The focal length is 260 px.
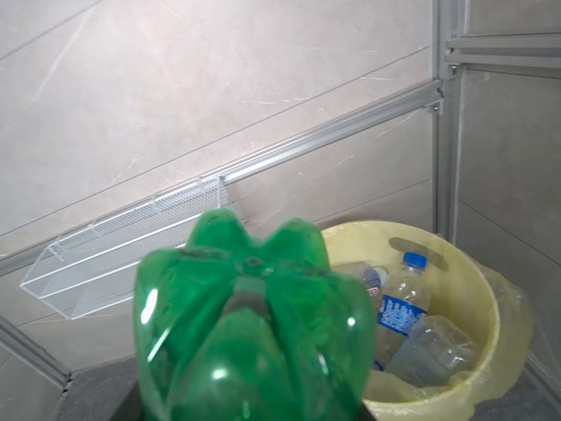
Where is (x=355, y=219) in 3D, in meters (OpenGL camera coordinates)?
(0.170, -0.019, -0.634)

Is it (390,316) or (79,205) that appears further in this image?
(79,205)

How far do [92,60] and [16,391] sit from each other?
88.8 centimetres

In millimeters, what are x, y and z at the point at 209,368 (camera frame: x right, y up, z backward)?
(-17, -36, -60)

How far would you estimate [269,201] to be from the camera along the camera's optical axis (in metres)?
0.57

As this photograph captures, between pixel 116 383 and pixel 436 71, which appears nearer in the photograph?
pixel 436 71

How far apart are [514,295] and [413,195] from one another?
34.8 centimetres

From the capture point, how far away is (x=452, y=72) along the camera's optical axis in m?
0.47

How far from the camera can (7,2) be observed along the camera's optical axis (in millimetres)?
318

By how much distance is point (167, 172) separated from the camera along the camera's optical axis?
0.49 m

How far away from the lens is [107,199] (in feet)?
1.63

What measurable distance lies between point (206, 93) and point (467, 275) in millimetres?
461

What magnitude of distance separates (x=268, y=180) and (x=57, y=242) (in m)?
0.48

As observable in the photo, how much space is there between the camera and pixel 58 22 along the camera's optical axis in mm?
343

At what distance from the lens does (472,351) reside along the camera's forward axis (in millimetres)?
292

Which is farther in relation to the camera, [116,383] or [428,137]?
[116,383]

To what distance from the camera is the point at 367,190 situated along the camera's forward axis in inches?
23.64
